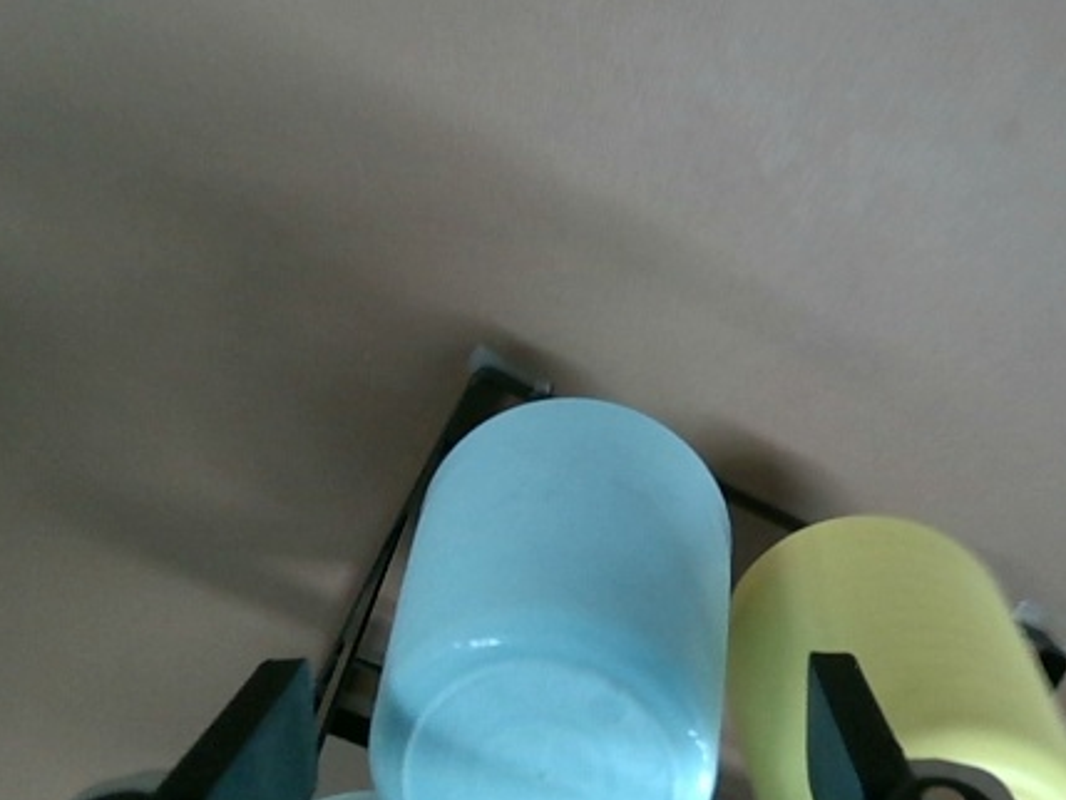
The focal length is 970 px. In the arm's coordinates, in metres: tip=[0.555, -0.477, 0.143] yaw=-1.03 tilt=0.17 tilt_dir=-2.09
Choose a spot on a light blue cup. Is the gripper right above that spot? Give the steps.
Light blue cup: pixel (547, 719)
Going straight down, the gripper lands at: (563, 685)
Offset right in the image ≈ -0.003 m
Offset up in the image ≈ -0.001 m
Image right, in the arm's axes = (cos(yaw), sin(yaw)) = (cos(-1.03), sin(-1.03)) = (0.515, -0.857)
Image up, in the arm's axes = (-sin(yaw), cos(yaw)) = (0.857, 0.515)
Move = offset right · image right + offset up · image up = -0.003 · (0.515, -0.857) + (-0.001) · (0.857, 0.515) = (-0.002, 0.002) m
Target = tip + move = (0.555, -0.477) + (-0.002, 0.002) = (0.553, -0.475) m
Length of the move = √((-0.002)² + 0.002²) = 0.003 m
Lined up (within 0.02 m)? 0.003 < 0.02, so yes
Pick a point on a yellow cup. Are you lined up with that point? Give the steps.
Yellow cup: pixel (883, 590)
Going straight down, the gripper lands at: (563, 685)
Offset right in the image ≈ 0.073 m
Offset up in the image ≈ -0.012 m, after correcting for the viewing angle (in raw pixels, the point is above the landing spot)
Image right, in the arm's axes = (cos(yaw), sin(yaw)) = (cos(-1.03), sin(-1.03)) = (0.515, -0.857)
Image up, in the arm's axes = (-sin(yaw), cos(yaw)) = (0.857, 0.515)
Move = offset right · image right + offset up · image up = 0.073 · (0.515, -0.857) + (-0.012) · (0.857, 0.515) = (0.027, -0.069) m
Target = tip + move = (0.555, -0.477) + (0.027, -0.069) = (0.582, -0.546) m
Length of the move = √(0.027² + (-0.069)²) = 0.074 m
Lined up (within 0.02 m)? 0.074 ≥ 0.02, so no
